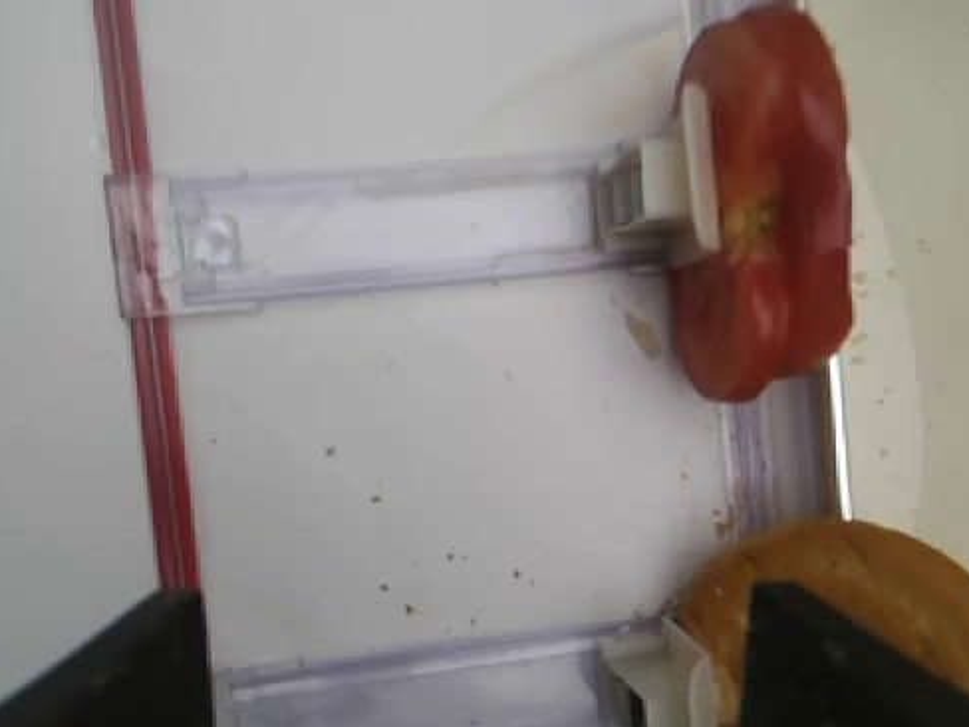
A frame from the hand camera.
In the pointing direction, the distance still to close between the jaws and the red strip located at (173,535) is 14 cm.
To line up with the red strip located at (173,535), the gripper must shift left.
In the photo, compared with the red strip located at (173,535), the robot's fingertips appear lower.
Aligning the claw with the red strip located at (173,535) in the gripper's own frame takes 8 cm left and 6 cm down.
